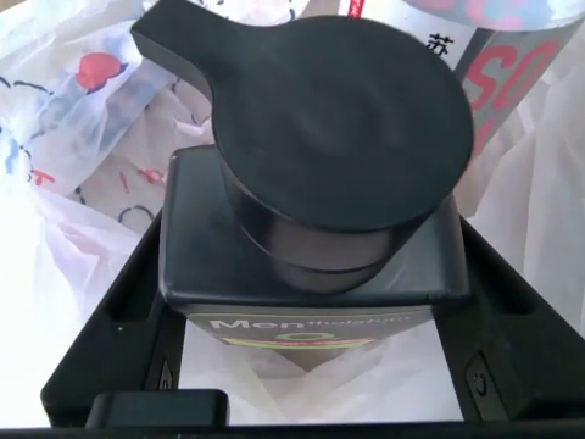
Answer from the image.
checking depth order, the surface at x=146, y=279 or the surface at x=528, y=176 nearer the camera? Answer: Pretty sure it's the surface at x=146, y=279.
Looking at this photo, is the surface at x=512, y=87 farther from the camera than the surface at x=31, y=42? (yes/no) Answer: No.
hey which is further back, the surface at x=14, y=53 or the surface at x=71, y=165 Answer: The surface at x=71, y=165 is further.
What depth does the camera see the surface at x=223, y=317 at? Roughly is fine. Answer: I'd estimate 0.08 m.
